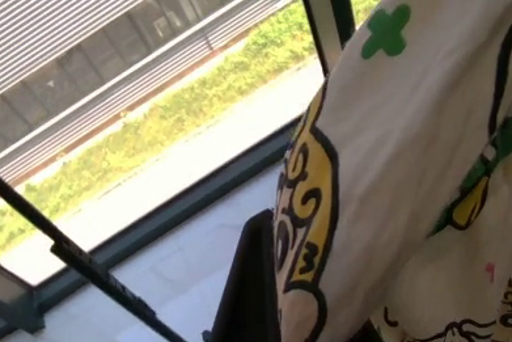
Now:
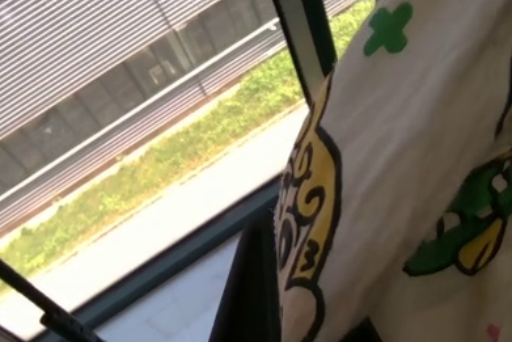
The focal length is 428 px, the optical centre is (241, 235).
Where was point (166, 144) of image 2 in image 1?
[171, 101]
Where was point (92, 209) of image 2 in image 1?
[96, 165]
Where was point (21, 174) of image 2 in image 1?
[24, 129]
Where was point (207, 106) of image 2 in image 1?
[213, 62]
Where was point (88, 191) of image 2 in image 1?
[92, 148]
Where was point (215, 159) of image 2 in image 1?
[220, 117]
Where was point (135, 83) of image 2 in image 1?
[139, 35]
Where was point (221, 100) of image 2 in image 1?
[228, 55]
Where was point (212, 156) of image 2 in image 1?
[218, 114]
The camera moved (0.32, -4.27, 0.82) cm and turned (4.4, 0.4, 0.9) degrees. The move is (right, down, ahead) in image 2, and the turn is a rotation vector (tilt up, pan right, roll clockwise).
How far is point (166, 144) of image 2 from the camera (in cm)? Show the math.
Same point in image 1: (171, 101)
Lens distortion: small
Without the rotation = (171, 101) rotated by (-4.4, -0.4, -0.9) degrees = (168, 137)
Disparity in y = 137 - 144 = -7 px, too small to triangulate
Estimated depth ~ 214.0 cm
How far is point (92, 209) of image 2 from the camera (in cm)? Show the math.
Same point in image 1: (96, 165)
Lens distortion: small
Without the rotation = (96, 165) rotated by (-4.4, -0.4, -0.9) degrees = (93, 201)
Disparity in y = 201 - 209 = -8 px, too small to triangulate
Estimated depth ~ 211.4 cm
